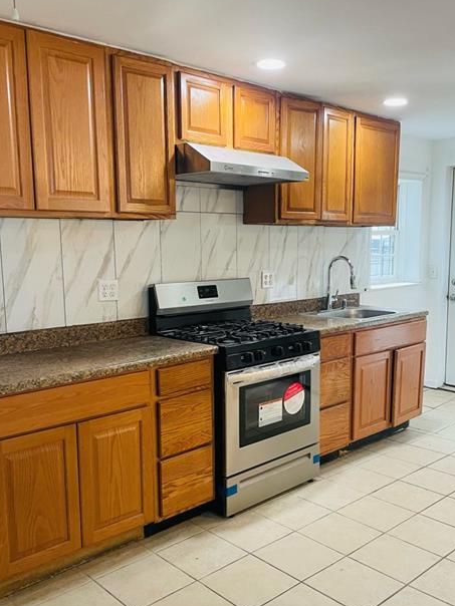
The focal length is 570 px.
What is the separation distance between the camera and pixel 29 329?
2754 millimetres

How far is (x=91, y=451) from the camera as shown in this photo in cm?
239

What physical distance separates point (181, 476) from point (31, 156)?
1.60 metres

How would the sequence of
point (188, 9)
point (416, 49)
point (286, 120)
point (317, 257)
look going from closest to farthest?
point (188, 9)
point (416, 49)
point (286, 120)
point (317, 257)

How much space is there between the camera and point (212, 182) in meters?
3.38

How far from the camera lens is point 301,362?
3133 mm

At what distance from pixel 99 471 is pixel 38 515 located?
0.96 ft

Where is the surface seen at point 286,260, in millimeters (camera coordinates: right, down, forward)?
(420, -301, 4016)

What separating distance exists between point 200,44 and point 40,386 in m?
1.70

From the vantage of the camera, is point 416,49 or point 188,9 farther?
point 416,49

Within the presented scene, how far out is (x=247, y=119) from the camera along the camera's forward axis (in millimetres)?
3283

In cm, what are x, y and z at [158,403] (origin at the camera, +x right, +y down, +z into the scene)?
(-32, 46, 260)

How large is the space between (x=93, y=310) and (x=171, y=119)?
3.46 ft

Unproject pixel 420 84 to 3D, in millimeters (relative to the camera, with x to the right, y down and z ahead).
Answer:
(1129, -1277, 3329)

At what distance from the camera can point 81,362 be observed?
248cm

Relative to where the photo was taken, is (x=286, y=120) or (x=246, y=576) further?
(x=286, y=120)

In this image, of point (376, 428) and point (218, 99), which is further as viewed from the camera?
point (376, 428)

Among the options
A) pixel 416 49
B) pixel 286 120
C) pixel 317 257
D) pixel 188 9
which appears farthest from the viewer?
pixel 317 257

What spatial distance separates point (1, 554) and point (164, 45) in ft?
7.55

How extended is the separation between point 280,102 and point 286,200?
574mm

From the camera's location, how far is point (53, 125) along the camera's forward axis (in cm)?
251

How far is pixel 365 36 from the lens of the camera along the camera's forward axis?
256cm

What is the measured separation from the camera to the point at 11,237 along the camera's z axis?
270 centimetres
